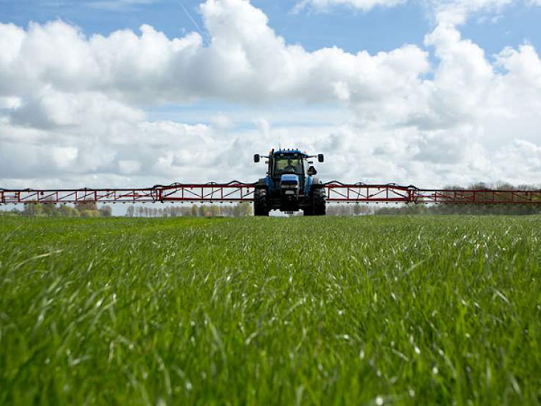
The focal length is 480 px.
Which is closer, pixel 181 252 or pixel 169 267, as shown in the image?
pixel 169 267

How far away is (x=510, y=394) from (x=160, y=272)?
2176mm

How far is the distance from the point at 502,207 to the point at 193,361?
4411 cm

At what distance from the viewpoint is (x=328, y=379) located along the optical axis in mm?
1371

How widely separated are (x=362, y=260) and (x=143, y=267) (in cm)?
181

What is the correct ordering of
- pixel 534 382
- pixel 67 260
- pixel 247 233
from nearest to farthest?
pixel 534 382
pixel 67 260
pixel 247 233

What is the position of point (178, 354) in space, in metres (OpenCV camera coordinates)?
(-0.31, 0.51, 1.62)

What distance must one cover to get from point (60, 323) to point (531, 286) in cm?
261

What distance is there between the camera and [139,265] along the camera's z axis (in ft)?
11.2

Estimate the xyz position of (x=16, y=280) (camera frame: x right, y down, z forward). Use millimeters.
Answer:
(-1119, 344, 2154)

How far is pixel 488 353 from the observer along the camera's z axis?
5.59ft

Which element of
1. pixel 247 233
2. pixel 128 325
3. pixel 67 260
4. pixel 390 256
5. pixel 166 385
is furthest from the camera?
pixel 247 233

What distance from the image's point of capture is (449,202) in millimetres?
36783

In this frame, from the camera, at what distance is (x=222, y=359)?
1.55m

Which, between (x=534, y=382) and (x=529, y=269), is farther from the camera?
(x=529, y=269)

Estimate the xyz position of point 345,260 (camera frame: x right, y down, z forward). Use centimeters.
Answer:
(65, 50, 415)

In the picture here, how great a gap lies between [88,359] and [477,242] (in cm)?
455

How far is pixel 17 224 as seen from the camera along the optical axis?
44.3ft

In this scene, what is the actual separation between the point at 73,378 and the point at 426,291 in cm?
186

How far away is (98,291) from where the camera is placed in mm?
1691

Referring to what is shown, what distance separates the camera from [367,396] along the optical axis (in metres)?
1.26

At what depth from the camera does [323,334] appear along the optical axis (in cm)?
208
